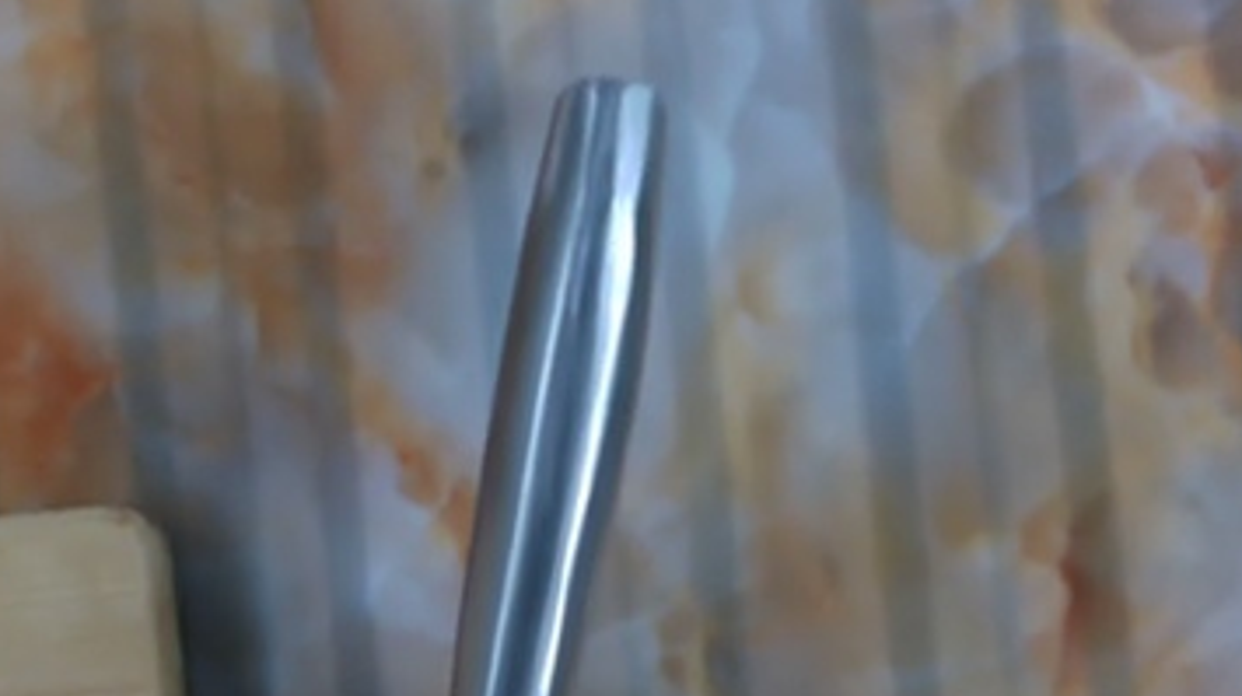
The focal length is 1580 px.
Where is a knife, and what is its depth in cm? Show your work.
Position in the image: (572, 365)
Opposite edges: (469, 551), (589, 573)
Size in pixels = √((589 − 469)² + (573 − 551)²) = 122 px
Real size ≈ 2.0 cm
Distance from the camera = focal length × real size / size in pixels = 1580 × 2.0 / 122 = 25.9 cm
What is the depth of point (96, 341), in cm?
34.9
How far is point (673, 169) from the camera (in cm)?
34.3
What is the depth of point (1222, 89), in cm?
33.8
